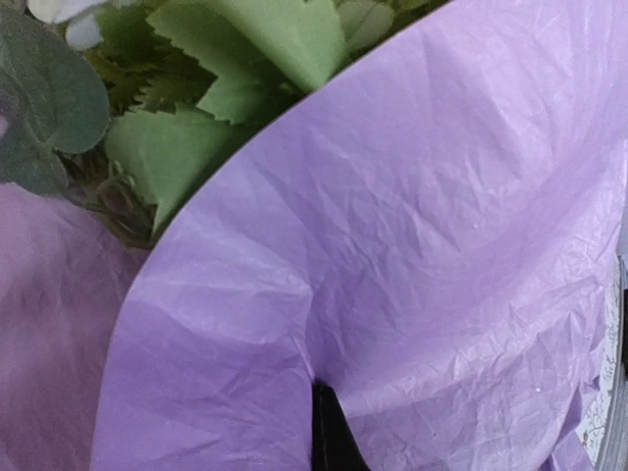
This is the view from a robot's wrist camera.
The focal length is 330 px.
Operator: Distance of the spot at (x=93, y=220) from the lens?
Robot: Approximately 91 mm.
Operator: Could you tell me how far apart the spot at (x=68, y=422) and the spot at (x=58, y=237) really are?
Robot: I'd say 55 mm.
Operator: How far does the spot at (x=295, y=255) lie from the point of view of this shot?
Robot: The spot at (x=295, y=255) sits about 74 mm away.
Operator: What's the straight distance from the spot at (x=93, y=220) over to the spot at (x=313, y=444)?
Robot: I get 90 mm.
Operator: Give the depth of the spot at (x=68, y=422) relative to the camera.
Robot: Looks like 65 mm.
Operator: I'd like the distance from the camera to the spot at (x=313, y=444).
Robot: Estimated at 65 mm.
Operator: Compute the depth difference, the spot at (x=58, y=237) minus the spot at (x=194, y=218).
Robot: It's 20 mm farther away.
